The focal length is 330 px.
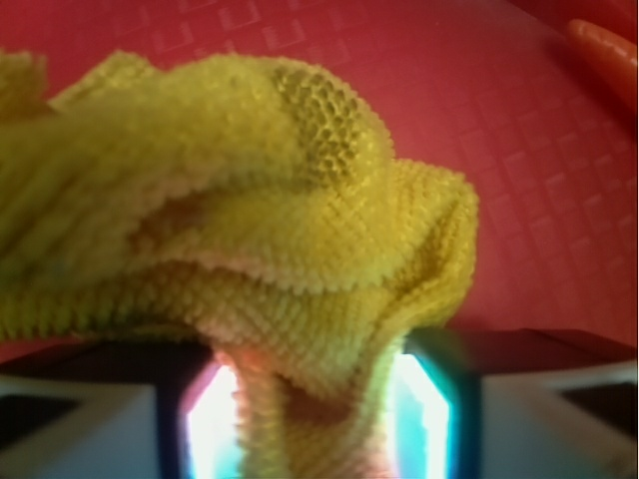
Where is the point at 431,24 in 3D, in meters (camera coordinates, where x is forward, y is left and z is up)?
(0.099, -0.041, 0.069)

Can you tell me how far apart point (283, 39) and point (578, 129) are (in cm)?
10.0

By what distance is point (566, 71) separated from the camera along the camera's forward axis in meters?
0.100

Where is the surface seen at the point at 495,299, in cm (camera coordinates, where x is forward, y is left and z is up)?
(9.7, -5.8, -1.7)

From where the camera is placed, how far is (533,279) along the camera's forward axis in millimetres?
98

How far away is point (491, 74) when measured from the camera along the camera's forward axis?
0.326 feet

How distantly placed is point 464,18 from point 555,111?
42mm

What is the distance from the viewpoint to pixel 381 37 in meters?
0.098

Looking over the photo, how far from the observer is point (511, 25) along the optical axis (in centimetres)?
10.0

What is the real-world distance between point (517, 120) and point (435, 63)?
0.103ft

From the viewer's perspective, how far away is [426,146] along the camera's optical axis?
9.8cm

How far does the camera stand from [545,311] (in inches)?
3.84

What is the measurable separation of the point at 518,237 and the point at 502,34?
0.066 m

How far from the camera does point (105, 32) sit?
0.317ft

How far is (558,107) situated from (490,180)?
36mm

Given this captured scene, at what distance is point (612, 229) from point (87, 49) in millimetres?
179

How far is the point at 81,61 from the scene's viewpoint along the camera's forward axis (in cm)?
9.6

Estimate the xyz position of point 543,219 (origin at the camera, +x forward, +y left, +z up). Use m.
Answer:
(0.099, -0.075, 0.008)
